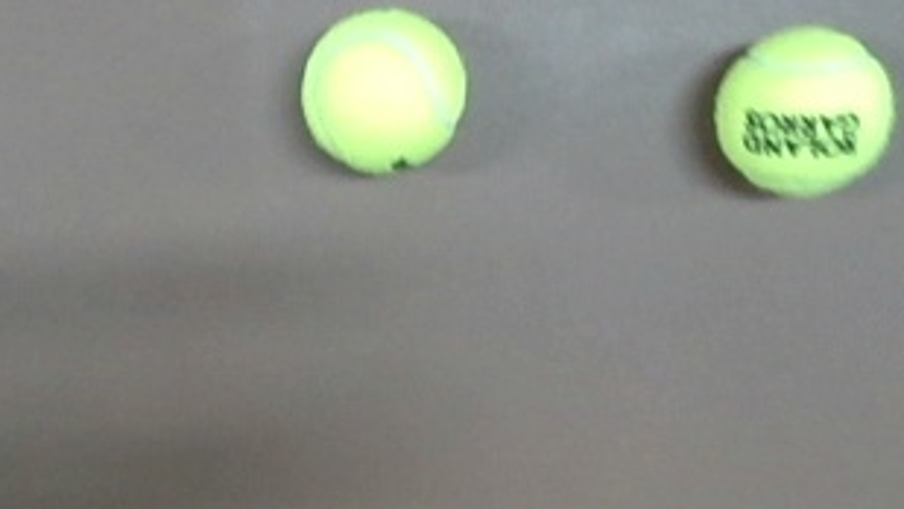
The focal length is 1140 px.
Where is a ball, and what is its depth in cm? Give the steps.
Pixel: (384, 77)
Endpoints: (302, 92), (466, 92)
Size in pixels = 466 - 302 = 164 px
Physical size ≈ 6.5 cm
Distance from the camera = focal length * physical size / size in pixels = 1140 * 6.5 / 164 = 45.2 cm
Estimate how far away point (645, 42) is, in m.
0.491
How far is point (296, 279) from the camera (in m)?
0.516
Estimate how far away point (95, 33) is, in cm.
50.0
